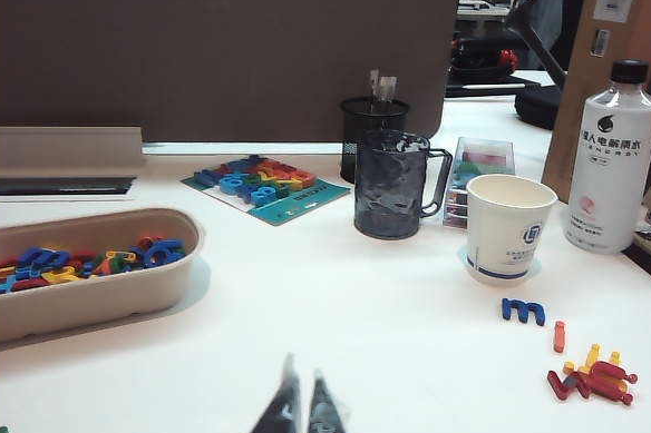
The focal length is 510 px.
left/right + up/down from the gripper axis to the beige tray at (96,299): left: 0.179 metres and down: 0.178 metres
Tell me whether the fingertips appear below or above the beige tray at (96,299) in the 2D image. below
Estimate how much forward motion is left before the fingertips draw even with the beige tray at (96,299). 0.206 metres
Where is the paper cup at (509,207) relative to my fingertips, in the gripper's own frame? right: 0.132 metres, down: 0.148 metres and forward: 0.287 metres
